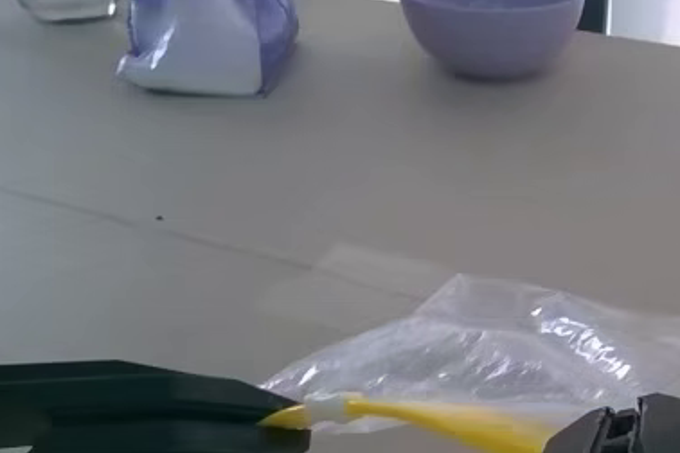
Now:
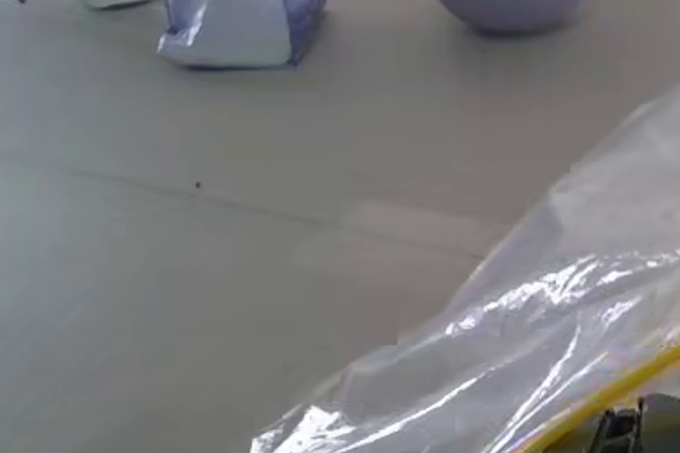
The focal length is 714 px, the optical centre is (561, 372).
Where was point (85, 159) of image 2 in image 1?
[31, 183]
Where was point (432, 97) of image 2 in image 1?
[409, 139]
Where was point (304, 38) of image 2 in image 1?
[276, 69]
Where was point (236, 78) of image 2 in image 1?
[201, 105]
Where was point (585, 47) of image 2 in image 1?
[565, 98]
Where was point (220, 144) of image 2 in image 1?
[182, 176]
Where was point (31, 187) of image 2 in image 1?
out of view
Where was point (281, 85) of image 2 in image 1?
[249, 116]
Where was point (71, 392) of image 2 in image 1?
hidden
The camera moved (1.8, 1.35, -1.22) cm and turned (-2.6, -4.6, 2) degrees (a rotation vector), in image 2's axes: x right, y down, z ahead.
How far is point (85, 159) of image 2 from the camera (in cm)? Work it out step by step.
Same point in image 1: (31, 183)
Lens distortion: too large to triangulate
Depth by eye ≈ 41.1 cm
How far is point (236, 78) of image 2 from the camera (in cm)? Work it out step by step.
Same point in image 1: (201, 105)
Lens distortion: small
Without the rotation = (201, 105) rotated by (2.6, 4.6, -2) degrees = (255, 90)
Shift in x = 255 - 236 = 19 px
Pixels from centre = 255 - 561 = -306 px
Depth = (focal length * move right - pixels from centre * move ahead) / shift = (714 * 1.8 - (-306) * (-1.22)) / 19 = (1285.2 - 373.32) / 19 = 911.88 / 19 = 48.0 cm
